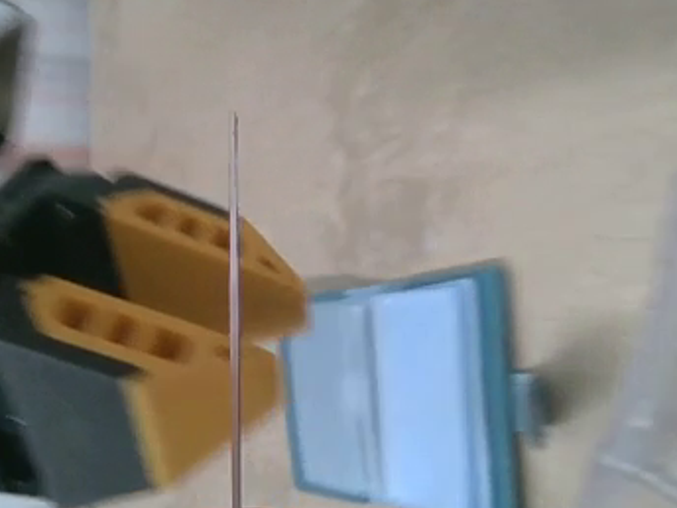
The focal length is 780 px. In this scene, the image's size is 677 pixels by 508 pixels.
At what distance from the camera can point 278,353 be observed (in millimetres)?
450

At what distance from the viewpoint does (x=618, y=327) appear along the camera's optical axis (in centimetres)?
26.6

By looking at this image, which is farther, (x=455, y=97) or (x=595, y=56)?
(x=455, y=97)

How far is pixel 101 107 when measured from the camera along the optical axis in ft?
2.599

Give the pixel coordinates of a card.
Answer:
[237,333]

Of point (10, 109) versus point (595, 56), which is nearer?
point (10, 109)

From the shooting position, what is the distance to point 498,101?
1.028 ft

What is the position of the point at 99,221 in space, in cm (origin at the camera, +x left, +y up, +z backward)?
(7.0, 0.9, -21.9)

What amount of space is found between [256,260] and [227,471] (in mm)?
343

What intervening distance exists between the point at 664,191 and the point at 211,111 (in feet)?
1.186

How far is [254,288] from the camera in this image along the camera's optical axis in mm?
219

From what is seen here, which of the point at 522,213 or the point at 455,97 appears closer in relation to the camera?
the point at 522,213

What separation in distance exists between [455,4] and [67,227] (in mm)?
195

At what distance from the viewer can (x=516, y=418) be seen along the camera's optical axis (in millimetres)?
301

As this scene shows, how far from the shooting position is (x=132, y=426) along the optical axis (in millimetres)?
173

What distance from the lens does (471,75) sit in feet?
1.070

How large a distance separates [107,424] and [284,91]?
31.6cm

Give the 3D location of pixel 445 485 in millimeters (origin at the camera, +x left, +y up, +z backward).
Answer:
(-43, -95, -325)
